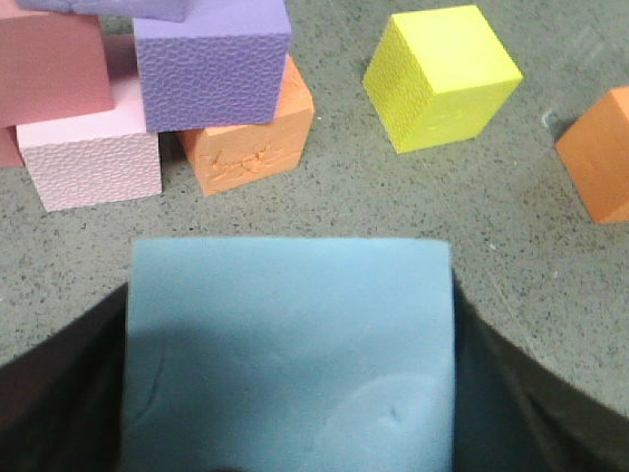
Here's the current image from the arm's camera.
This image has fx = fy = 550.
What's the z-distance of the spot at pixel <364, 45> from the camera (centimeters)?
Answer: 38.8
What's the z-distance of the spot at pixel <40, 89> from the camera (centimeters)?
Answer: 22.2
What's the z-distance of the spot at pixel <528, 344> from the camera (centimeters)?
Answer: 31.3
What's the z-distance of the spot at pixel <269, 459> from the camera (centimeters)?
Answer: 9.3
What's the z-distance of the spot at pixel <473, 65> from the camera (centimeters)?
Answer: 31.5
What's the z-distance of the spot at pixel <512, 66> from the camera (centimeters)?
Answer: 32.1
